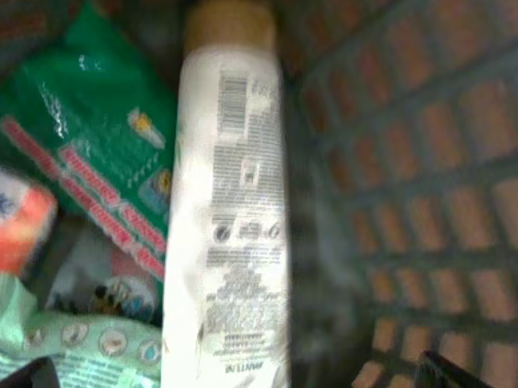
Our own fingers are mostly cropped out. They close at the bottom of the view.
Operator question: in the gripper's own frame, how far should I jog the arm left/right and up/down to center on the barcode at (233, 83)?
0.003m left; 0.044m up.
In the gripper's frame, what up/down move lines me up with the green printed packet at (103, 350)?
0.060m down.
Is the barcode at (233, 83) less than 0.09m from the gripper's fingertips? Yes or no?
No.
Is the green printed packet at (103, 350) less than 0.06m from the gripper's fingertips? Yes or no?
No.
